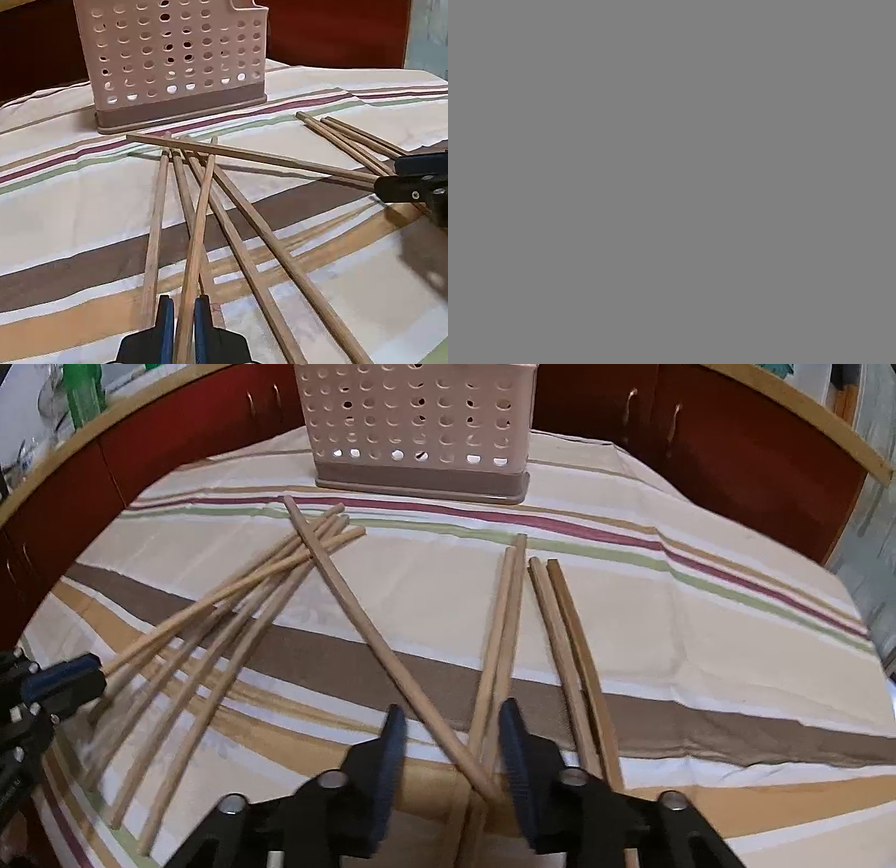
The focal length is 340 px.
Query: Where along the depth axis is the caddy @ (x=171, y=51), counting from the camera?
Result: 29.2 cm
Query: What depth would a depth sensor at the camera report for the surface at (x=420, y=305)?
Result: 15.5 cm
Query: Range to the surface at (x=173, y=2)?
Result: 26.5 cm
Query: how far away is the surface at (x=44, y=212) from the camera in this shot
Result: 21.7 cm
